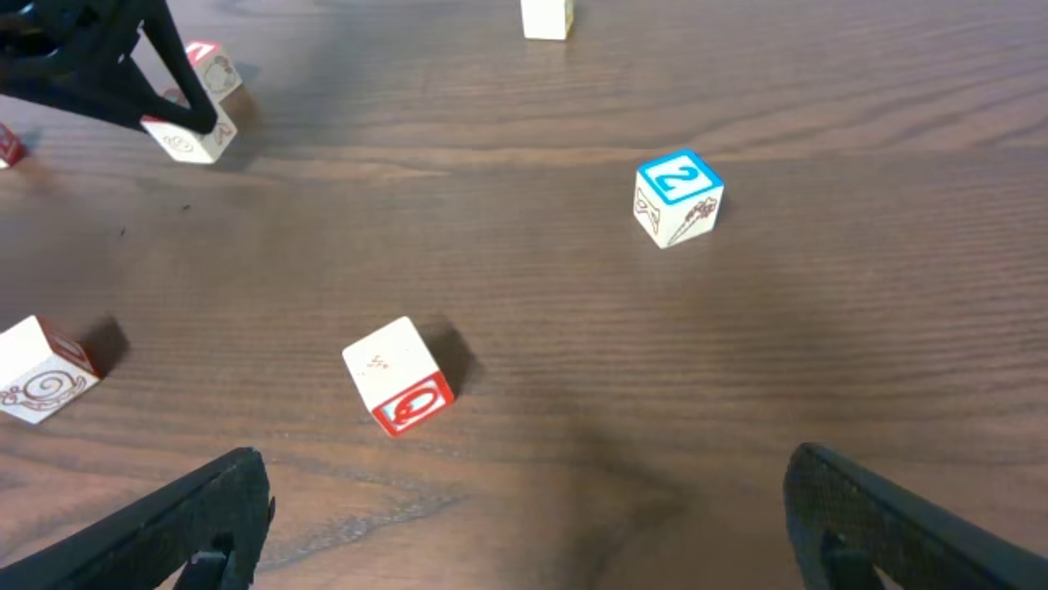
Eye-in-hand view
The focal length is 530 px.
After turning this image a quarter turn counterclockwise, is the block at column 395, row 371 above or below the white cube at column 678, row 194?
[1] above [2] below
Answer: 2
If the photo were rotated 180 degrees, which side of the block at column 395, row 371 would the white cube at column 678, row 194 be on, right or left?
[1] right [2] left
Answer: 2
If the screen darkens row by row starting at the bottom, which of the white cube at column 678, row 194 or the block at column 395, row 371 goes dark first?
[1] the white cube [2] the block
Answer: 2
